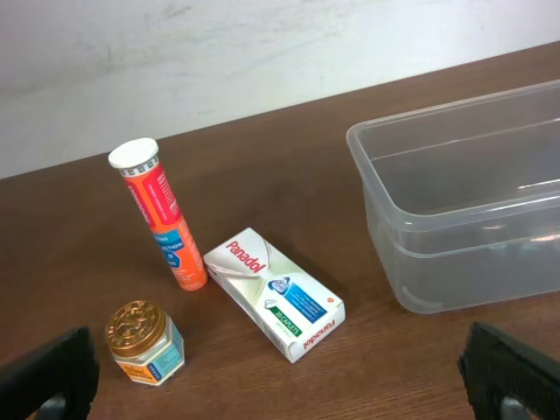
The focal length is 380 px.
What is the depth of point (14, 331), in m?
0.331
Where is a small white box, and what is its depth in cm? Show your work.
Position in the image: (294, 308)
Edges: (248, 312), (297, 266)
Apparent size = sqrt((297 - 248)^2 + (312 - 266)^2) = 67 px
Physical size: about 5.1 cm
Depth = focal length * physical size / apparent size = 380 * 5.1 / 67 = 28.9 cm
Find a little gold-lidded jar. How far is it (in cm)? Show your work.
Position in the image: (144, 337)
Edges: (119, 311), (171, 373)
Apparent size = sqrt((171 - 119)^2 + (373 - 311)^2) = 81 px
Physical size: about 5.6 cm
Depth = focal length * physical size / apparent size = 380 * 5.6 / 81 = 26.3 cm
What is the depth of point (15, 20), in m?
0.501
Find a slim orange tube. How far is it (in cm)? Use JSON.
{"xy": [133, 158], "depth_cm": 25.5}
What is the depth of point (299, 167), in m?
0.459
